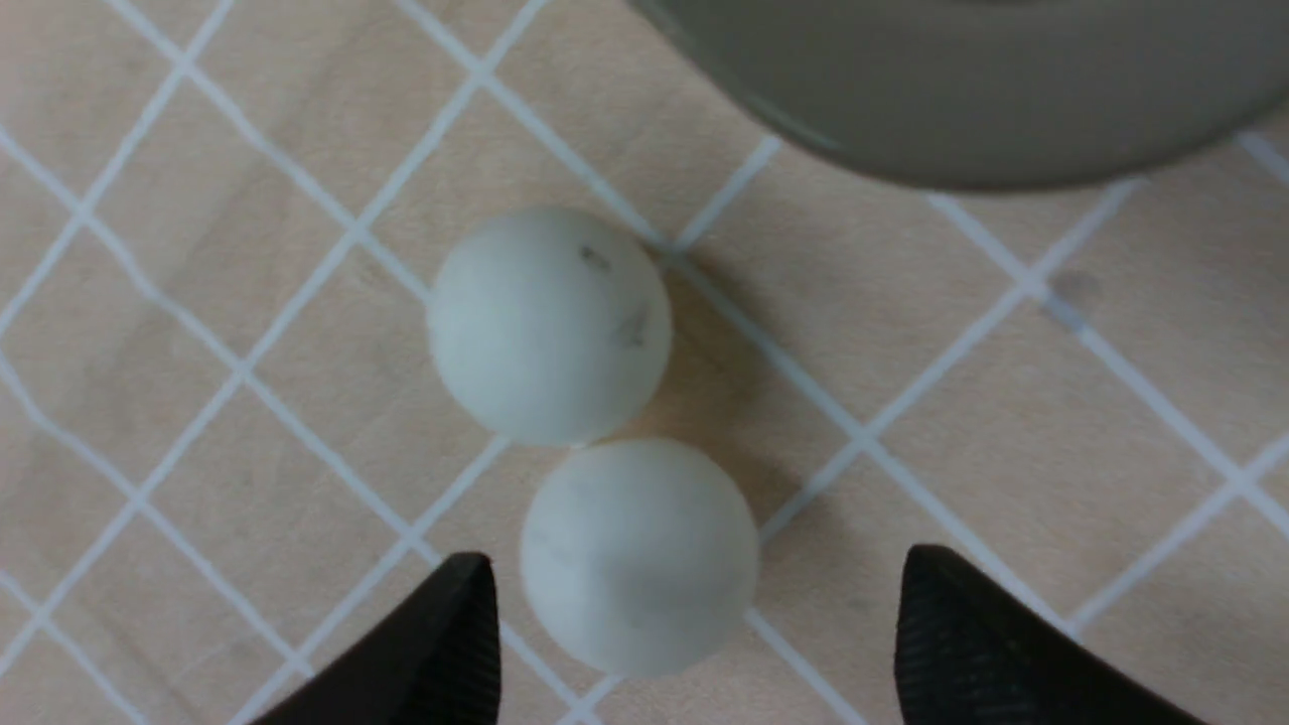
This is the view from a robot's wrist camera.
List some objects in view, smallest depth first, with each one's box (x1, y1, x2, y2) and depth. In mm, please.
white ball: [427, 207, 672, 445], 128 mm
white ball: [521, 439, 759, 677], 130 mm

